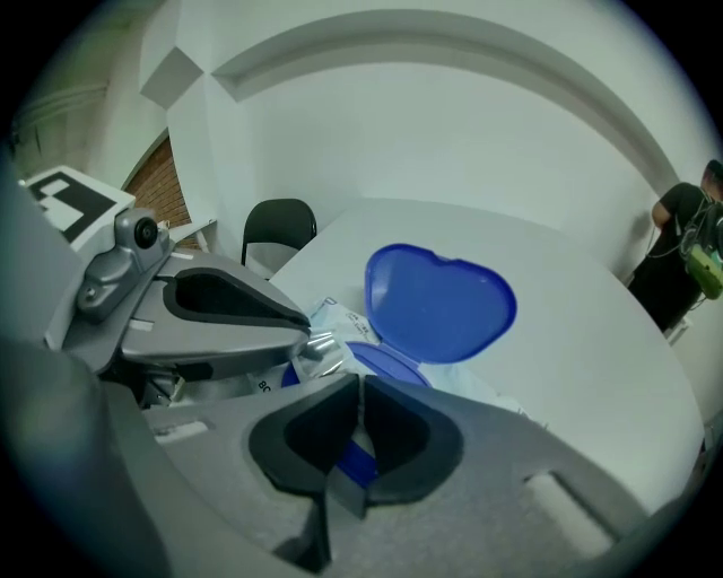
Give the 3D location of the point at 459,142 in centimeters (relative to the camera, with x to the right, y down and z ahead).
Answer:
(36.1, -55.7, 47.5)

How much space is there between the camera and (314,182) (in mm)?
688

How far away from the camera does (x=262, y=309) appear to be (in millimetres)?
106

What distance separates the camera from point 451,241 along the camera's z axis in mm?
338

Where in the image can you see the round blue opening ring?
[390,364]

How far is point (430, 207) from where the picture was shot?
0.569m

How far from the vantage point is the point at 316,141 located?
0.567 meters

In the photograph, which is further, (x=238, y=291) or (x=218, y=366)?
(x=238, y=291)

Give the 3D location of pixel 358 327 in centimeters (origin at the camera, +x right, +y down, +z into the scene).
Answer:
(-0.4, 3.2, 14.0)

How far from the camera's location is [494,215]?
0.563 meters

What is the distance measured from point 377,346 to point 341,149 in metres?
0.770

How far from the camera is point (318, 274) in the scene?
245mm

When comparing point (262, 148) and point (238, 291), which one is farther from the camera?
point (262, 148)

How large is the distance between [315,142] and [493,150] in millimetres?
718

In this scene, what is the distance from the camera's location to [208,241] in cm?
72.2

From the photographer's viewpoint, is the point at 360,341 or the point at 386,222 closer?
the point at 360,341

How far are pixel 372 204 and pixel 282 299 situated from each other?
562 mm

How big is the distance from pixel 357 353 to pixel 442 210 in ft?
1.958
